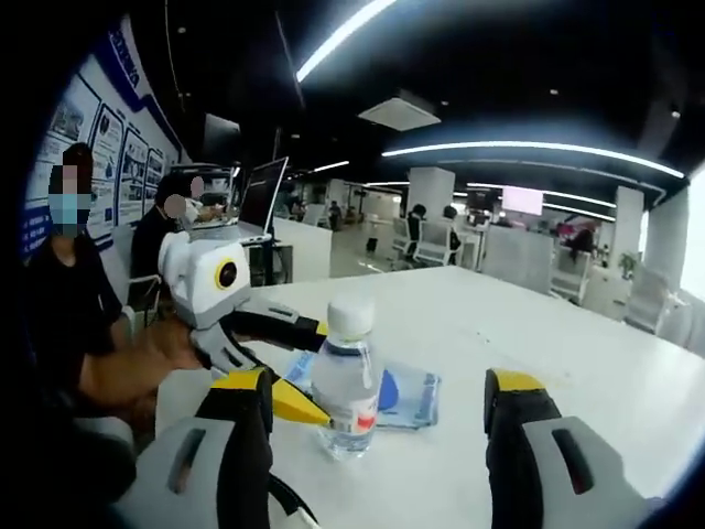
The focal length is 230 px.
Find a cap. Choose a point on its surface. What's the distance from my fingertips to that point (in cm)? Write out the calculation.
Where the fingertips would meet: at (392, 363), depth ≈ 12.8 cm
Cap: at (350, 311), depth ≈ 14.8 cm
Forward = object depth − fingertip depth = 14.8 − 12.8 = 2.0 cm
Right of the fingertips ≈ -2.5 cm
Down from the fingertips ≈ -2.8 cm
Straight-line distance = √(forward² + right² + down²) = √(2.0² + (-2.5)² + (-2.8)²) = 4.3 cm
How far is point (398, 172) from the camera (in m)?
5.142
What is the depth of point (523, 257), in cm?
123.2
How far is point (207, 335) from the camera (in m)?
0.153
